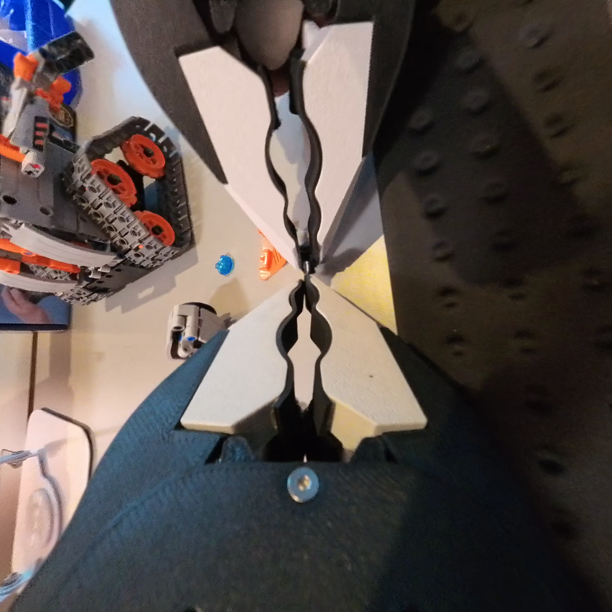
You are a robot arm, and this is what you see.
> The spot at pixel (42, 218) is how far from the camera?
about 16.9 centimetres
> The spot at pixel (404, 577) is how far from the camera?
about 3.9 centimetres
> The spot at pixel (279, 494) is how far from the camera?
about 4.8 centimetres
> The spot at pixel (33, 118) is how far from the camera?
about 16.6 centimetres
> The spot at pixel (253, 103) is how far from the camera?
about 9.2 centimetres
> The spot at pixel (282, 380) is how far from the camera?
about 7.5 centimetres
